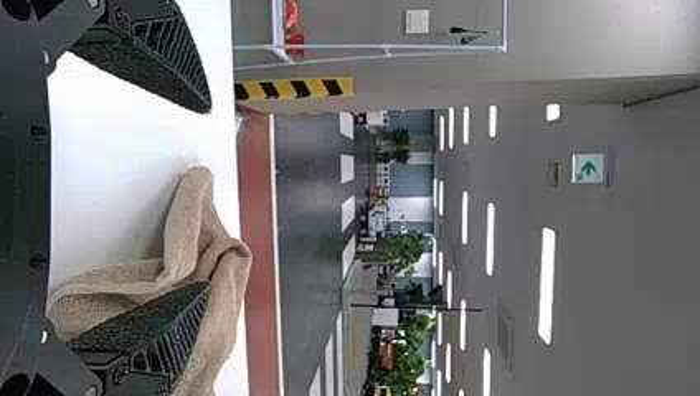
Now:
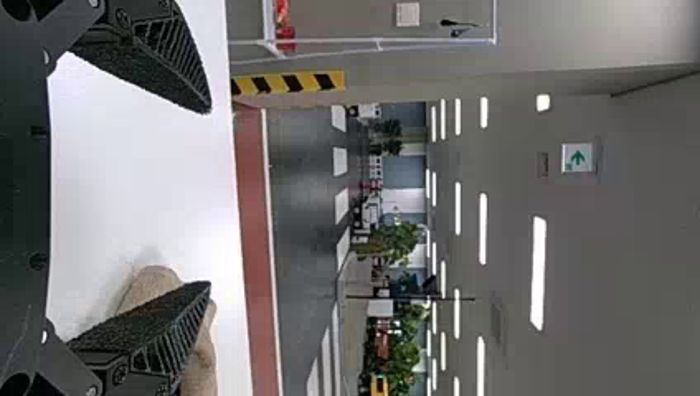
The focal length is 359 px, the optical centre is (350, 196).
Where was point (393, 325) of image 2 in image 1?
[398, 335]
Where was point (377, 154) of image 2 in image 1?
[384, 162]
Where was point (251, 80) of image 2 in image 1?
[259, 84]
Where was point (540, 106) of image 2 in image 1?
[550, 116]
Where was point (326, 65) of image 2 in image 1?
[334, 71]
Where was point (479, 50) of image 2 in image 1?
[489, 57]
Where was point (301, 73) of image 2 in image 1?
[309, 79]
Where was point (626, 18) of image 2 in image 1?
[640, 27]
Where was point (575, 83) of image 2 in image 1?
[586, 92]
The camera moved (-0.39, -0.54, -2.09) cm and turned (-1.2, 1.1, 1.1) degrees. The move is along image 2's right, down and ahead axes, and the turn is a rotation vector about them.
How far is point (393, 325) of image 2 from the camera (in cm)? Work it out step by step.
Same point in image 1: (398, 335)
Lens distortion: small
Without the rotation = (398, 335) rotated by (1.2, -1.1, -1.1) degrees = (393, 325)
Parallax in x = 393 − 393 = 0 px, too small to triangulate
Depth ≈ 1207.6 cm
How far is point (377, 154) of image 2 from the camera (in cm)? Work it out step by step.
Same point in image 1: (384, 162)
Lens distortion: small
Without the rotation = (384, 162) rotated by (1.2, -1.1, -1.1) degrees = (376, 154)
Parallax in x = 376 − 377 = -1 px, too small to triangulate
Depth ≈ 1110.7 cm
